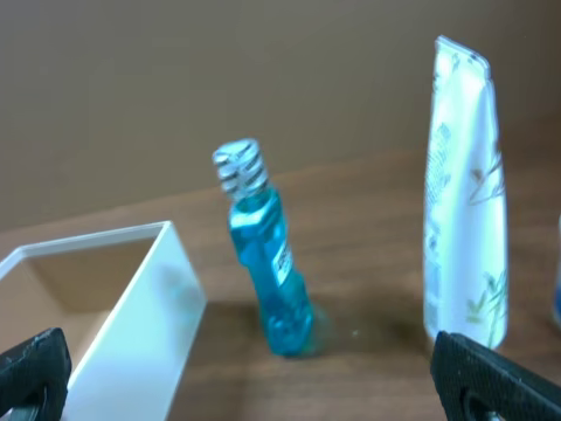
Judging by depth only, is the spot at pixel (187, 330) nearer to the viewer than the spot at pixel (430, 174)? no
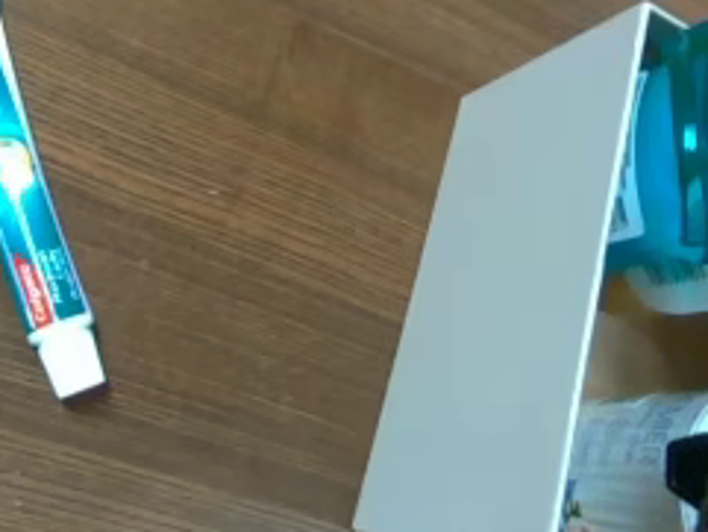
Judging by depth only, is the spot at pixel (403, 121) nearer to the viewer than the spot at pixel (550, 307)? no
